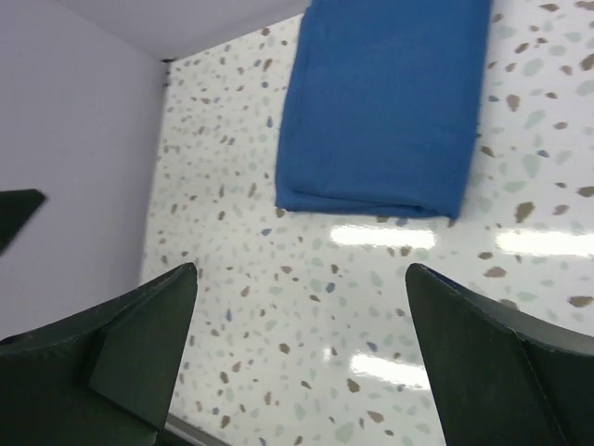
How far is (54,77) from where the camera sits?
26.20 inches

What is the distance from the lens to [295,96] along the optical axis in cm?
50.5

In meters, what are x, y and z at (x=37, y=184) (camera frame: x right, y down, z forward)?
(-0.481, -0.080, 0.651)

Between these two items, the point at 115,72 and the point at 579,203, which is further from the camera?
the point at 115,72

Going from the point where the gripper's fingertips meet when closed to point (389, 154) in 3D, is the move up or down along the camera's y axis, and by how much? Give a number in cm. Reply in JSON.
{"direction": "up", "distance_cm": 10.3}

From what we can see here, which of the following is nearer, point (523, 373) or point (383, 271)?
point (523, 373)

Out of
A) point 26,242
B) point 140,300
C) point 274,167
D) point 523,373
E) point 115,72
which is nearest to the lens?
point 523,373

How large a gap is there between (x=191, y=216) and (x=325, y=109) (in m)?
0.353

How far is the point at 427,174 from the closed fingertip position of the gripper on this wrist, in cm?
29.4

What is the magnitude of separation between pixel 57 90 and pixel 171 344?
749 mm

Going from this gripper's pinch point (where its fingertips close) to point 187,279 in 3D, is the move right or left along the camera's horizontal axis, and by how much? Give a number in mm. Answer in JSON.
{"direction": "left", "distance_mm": 43}

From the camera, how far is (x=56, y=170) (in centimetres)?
67.4

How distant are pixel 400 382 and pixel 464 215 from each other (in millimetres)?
209

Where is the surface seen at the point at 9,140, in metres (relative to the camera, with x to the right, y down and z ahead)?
(-0.503, -0.150, 0.615)

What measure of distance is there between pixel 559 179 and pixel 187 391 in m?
0.632

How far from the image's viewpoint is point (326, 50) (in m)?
0.469

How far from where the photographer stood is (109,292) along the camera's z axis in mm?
764

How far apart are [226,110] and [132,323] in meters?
0.634

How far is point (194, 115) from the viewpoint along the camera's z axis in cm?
72.7

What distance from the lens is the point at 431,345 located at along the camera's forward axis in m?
0.122

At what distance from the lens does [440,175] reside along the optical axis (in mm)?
394

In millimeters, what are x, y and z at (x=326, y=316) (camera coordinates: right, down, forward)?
(30, 119, 499)

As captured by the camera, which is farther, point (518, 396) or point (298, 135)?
point (298, 135)

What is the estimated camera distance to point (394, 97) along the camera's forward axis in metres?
0.425

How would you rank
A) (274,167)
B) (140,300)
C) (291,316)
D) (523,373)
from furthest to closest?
(274,167)
(291,316)
(140,300)
(523,373)

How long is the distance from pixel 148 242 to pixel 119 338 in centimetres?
72.4

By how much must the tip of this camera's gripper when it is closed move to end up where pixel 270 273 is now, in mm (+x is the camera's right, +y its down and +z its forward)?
(-51, 51, 413)
